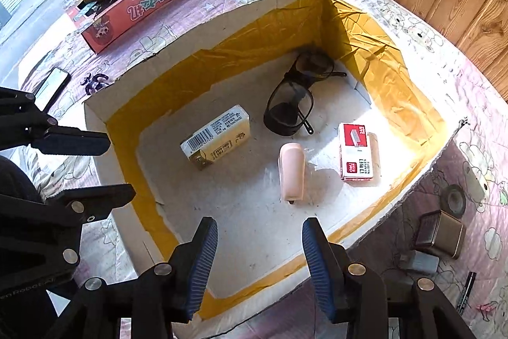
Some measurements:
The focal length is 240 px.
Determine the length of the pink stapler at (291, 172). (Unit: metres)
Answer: about 0.06 m
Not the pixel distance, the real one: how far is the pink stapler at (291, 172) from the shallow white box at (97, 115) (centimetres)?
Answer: about 21 cm
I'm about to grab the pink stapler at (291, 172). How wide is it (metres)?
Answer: about 0.03 m
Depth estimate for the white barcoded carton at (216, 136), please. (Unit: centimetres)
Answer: about 24 cm
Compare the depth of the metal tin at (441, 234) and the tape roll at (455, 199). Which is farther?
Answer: the tape roll
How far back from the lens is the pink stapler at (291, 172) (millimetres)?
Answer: about 245 mm
